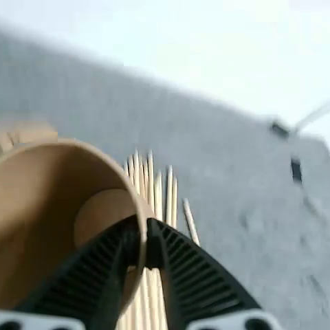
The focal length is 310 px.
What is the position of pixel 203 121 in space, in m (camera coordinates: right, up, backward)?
(0.059, 0.067, -0.472)

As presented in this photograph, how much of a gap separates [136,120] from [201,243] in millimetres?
179

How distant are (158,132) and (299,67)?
263 mm

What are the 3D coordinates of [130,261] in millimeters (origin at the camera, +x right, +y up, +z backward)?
(-13, -36, -115)

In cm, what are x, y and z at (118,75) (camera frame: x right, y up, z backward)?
(-6.7, 13.0, -44.9)

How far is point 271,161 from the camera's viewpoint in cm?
48.7

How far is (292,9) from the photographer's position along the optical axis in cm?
42.3

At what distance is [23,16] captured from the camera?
0.399 metres

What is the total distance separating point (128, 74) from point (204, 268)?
403mm

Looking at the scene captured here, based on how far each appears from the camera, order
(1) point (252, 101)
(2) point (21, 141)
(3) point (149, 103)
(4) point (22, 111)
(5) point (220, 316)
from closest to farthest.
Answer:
1. (5) point (220, 316)
2. (2) point (21, 141)
3. (4) point (22, 111)
4. (3) point (149, 103)
5. (1) point (252, 101)

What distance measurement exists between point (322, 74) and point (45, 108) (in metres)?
0.434

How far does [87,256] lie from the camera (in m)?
0.099

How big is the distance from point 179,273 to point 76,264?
0.104 ft

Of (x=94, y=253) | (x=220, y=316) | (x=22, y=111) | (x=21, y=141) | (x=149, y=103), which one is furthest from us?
(x=149, y=103)

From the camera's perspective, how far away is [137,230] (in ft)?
0.386

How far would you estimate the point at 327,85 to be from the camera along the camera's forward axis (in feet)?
1.750

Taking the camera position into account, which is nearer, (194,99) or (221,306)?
(221,306)

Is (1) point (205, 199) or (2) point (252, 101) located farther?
(2) point (252, 101)

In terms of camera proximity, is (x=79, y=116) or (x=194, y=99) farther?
(x=194, y=99)

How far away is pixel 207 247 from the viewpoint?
34.9 cm

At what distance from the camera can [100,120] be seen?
387 mm

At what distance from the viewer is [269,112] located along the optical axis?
1.861 ft

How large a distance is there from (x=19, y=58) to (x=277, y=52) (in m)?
0.364
